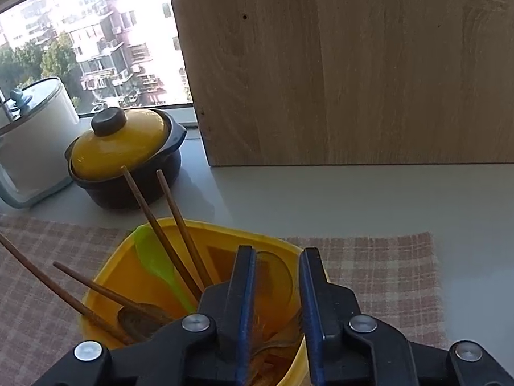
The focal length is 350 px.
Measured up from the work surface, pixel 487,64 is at 14.3 cm.
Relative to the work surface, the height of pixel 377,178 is 0.0 cm.
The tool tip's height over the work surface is 20.2 cm.
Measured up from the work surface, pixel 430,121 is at 6.5 cm.
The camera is 31.2 cm above the work surface.
